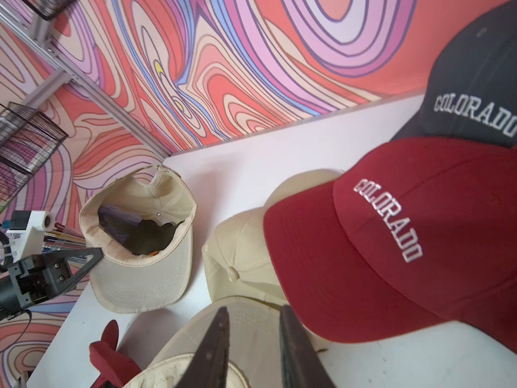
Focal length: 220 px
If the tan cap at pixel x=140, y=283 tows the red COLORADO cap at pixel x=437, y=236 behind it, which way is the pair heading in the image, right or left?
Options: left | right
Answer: left
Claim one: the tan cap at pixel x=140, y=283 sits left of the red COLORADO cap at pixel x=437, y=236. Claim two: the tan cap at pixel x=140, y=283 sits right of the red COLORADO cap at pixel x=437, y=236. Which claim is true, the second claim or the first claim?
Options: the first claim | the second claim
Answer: the first claim
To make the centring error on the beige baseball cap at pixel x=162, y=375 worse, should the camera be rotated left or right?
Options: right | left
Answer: right
